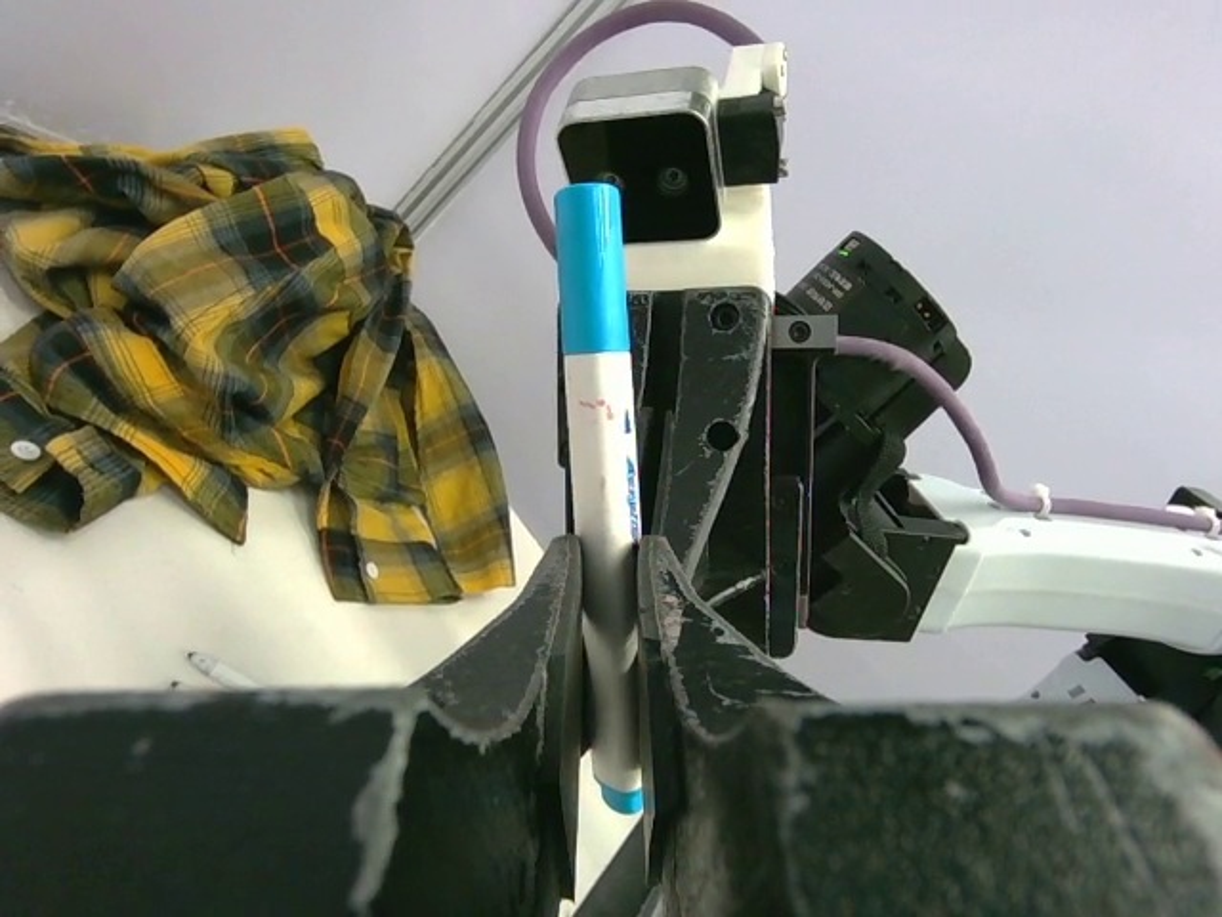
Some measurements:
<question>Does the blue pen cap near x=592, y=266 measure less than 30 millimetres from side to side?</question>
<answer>Yes.</answer>
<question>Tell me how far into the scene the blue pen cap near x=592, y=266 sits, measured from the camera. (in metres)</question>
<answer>The camera is 0.131 metres from the blue pen cap near x=592, y=266.</answer>
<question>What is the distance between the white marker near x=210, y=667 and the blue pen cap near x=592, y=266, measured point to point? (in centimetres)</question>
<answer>Approximately 35.7 centimetres.</answer>
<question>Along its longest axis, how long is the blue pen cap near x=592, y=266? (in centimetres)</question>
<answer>close to 2.9 centimetres</answer>
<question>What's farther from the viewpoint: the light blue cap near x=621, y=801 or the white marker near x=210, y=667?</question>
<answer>The white marker is deeper.</answer>
